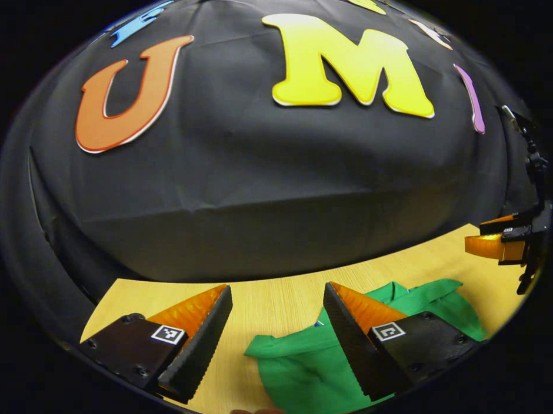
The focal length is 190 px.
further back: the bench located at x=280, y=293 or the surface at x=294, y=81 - The bench located at x=280, y=293
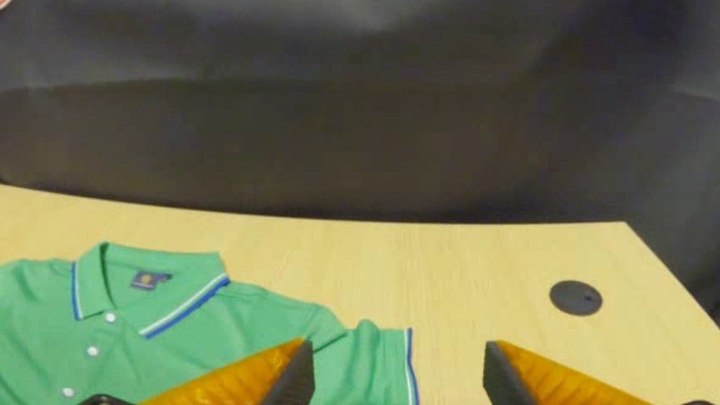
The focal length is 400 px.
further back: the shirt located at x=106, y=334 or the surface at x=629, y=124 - The surface at x=629, y=124
